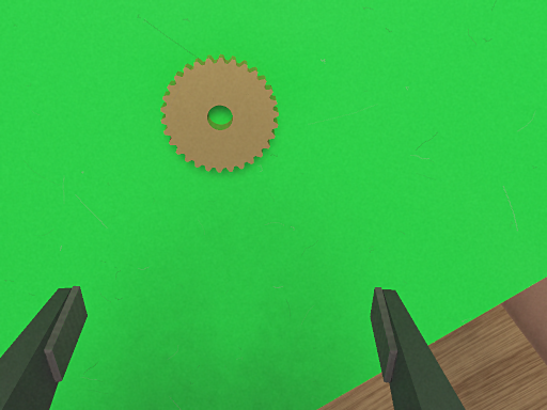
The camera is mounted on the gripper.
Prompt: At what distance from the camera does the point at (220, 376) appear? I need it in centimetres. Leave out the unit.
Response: 31.4

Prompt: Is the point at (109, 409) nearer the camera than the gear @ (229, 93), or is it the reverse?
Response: gear @ (229, 93)

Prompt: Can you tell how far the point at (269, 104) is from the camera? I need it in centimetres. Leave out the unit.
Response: 23.6

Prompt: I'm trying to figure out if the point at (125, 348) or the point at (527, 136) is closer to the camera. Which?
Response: point at (527, 136)

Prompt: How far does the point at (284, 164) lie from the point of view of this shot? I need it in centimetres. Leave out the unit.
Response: 25.9

